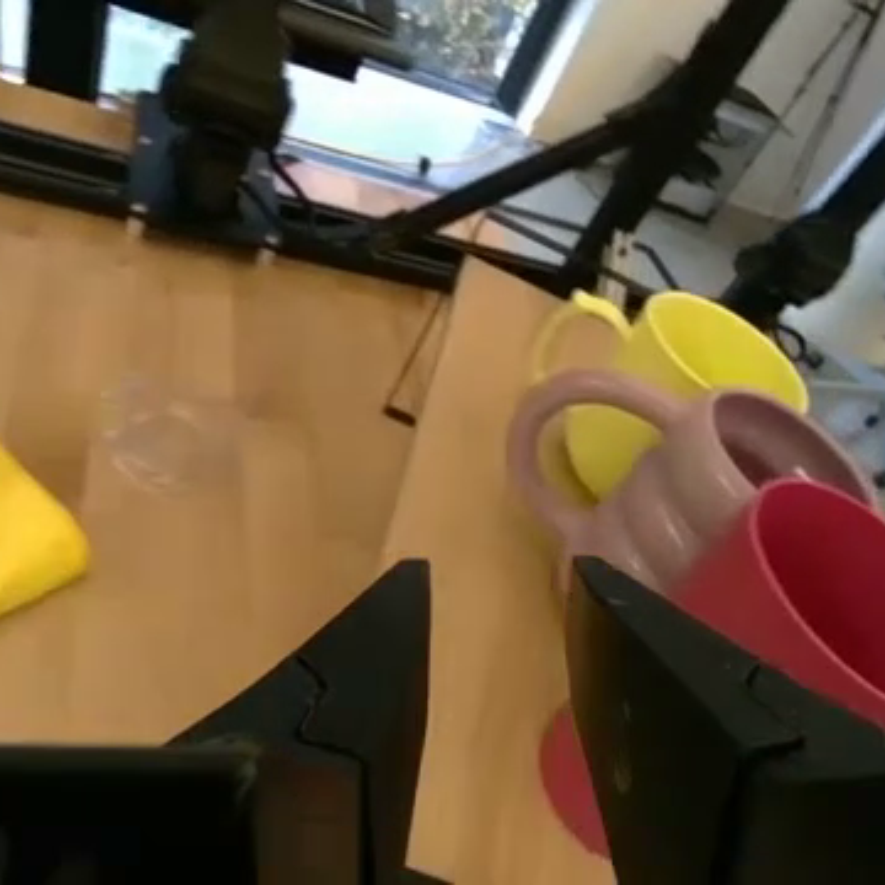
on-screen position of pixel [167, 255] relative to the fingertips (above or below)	above
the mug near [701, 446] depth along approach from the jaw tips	16.7 cm
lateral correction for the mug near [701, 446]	right
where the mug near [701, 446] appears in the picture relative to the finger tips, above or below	above
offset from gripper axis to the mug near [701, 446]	right 8.7 cm; down 3.9 cm
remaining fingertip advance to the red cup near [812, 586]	12.0 cm
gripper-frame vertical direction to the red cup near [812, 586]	down
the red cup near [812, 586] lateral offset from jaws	right 11.0 cm
